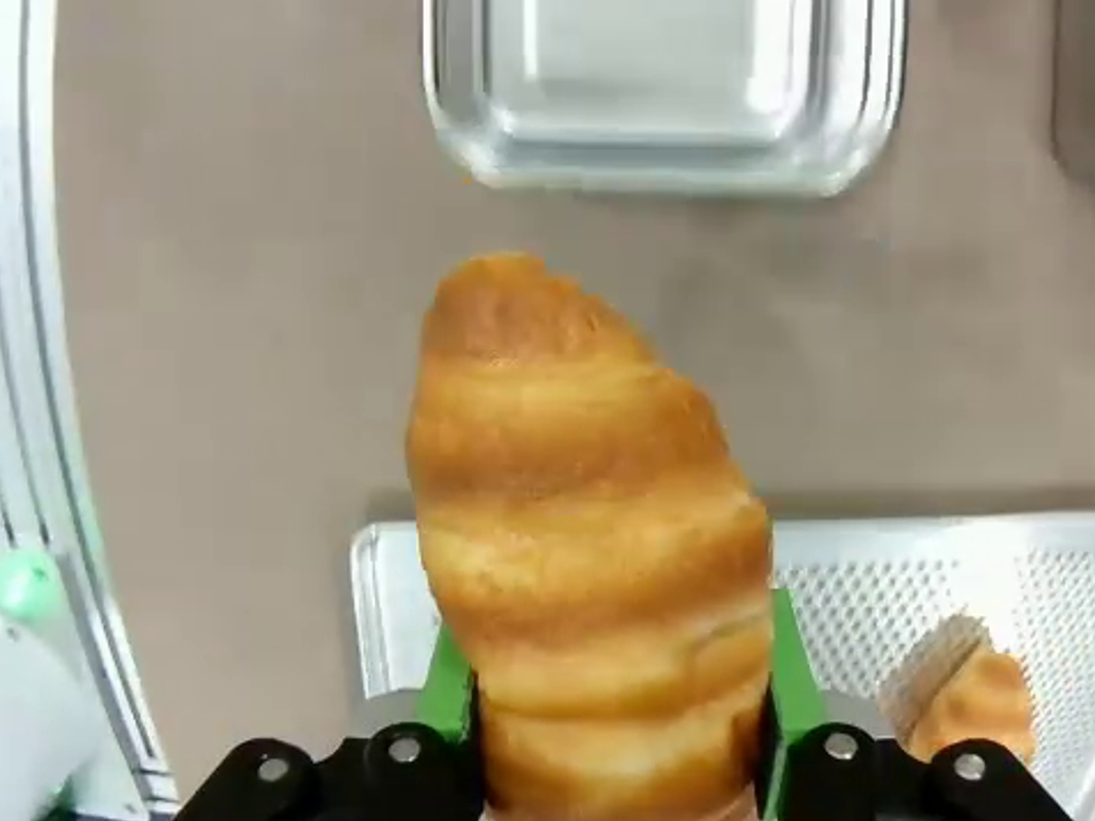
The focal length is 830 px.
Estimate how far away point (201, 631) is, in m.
0.31
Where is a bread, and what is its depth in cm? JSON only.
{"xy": [596, 534], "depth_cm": 10.4}
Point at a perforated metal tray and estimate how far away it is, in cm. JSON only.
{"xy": [1091, 594], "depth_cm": 35.3}
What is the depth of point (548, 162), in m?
0.21
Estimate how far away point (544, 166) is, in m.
0.20
